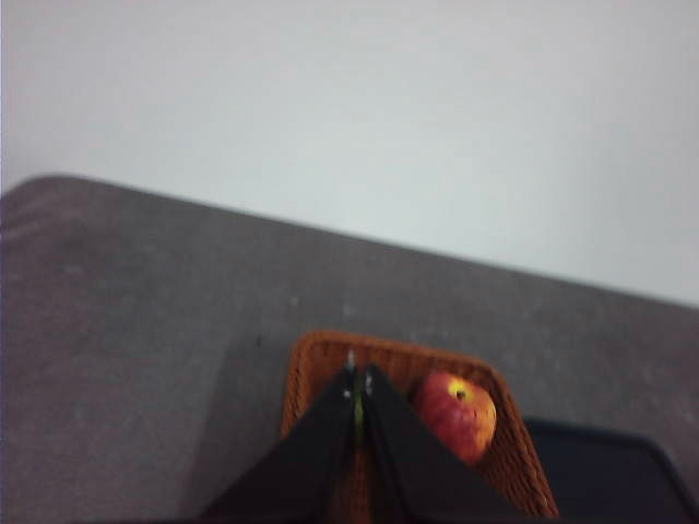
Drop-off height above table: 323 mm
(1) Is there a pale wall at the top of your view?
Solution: Yes, a pale wall fills the top of the view.
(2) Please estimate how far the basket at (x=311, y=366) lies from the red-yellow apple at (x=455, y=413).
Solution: around 126 mm
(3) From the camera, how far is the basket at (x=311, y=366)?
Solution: around 426 mm
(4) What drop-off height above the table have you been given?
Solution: 323 mm
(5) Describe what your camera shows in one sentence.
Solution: A dark gripper reaches over an orange-brown basket holding a red and yellow fruit, on a grey surface with a dark object to the right and a pale wall behind.
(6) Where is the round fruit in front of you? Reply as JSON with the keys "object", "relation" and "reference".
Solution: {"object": "round fruit", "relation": "in", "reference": "basket"}
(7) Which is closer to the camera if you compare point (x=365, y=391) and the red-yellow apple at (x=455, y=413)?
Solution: point (x=365, y=391)
